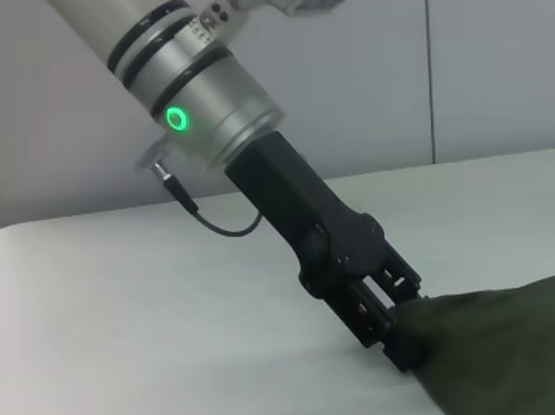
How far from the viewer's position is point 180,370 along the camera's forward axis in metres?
0.551

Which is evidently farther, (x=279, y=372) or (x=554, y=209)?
(x=554, y=209)

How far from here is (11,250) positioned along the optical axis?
765mm

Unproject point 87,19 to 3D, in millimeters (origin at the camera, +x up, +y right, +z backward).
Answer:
(93, -93, -482)

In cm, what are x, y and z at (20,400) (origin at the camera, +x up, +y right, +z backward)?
(-10.8, -14.2, -54.1)

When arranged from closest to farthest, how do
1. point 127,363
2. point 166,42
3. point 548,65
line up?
point 166,42
point 127,363
point 548,65

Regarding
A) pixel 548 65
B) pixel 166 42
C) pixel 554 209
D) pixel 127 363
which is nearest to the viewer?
pixel 166 42

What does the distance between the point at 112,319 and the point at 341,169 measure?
0.310 meters

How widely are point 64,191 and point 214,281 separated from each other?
225 mm

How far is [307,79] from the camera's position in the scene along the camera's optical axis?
82.6 cm

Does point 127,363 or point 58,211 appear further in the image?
point 58,211

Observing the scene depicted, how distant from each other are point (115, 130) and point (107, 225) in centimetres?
8.3

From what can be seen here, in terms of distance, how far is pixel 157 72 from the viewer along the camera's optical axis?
47.8 centimetres

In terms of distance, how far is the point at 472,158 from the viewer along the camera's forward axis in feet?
2.876

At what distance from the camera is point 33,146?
2.680 feet

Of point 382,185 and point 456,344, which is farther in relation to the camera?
point 382,185

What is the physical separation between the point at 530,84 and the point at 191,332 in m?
0.432

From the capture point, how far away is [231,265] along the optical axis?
69.1cm

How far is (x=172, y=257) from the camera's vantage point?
719mm

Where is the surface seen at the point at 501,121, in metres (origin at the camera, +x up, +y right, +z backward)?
(0.081, 0.209, -0.867)

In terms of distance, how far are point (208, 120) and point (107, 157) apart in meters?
0.368

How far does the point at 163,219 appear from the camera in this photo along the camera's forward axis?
2.622ft

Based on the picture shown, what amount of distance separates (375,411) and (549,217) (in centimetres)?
29.5
